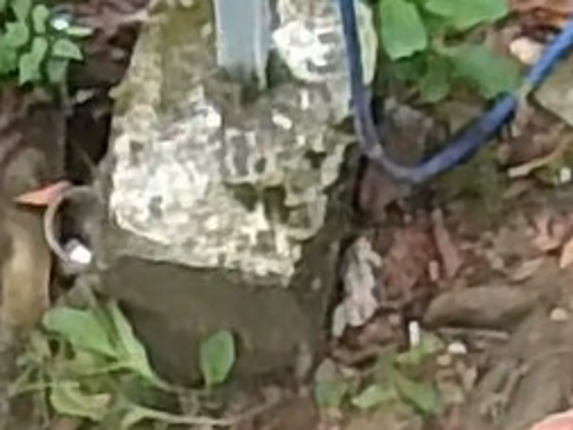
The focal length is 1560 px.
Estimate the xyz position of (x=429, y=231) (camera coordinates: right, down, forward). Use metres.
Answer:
(0.143, 0.017, 1.579)

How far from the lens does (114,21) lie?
1.69 meters

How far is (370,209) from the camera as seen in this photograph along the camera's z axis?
158.3 centimetres

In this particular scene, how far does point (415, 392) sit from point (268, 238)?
301mm

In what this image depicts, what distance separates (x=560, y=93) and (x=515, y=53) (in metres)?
0.07

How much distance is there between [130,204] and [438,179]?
405 mm

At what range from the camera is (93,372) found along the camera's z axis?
58.68 inches

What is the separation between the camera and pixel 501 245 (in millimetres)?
1573

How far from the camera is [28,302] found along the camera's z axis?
5.215 feet

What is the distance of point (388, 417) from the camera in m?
1.53

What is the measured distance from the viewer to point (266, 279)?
4.295 ft

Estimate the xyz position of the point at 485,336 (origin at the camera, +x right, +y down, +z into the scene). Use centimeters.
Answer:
(19.7, 12.0, 155.3)

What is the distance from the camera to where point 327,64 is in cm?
140.3

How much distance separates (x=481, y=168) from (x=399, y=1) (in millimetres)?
243

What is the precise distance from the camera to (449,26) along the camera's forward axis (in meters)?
1.50

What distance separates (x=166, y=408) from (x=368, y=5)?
1.412 feet

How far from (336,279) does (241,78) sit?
10.69 inches

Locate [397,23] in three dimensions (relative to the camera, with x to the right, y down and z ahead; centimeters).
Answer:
(10.1, -17.5, 144.7)
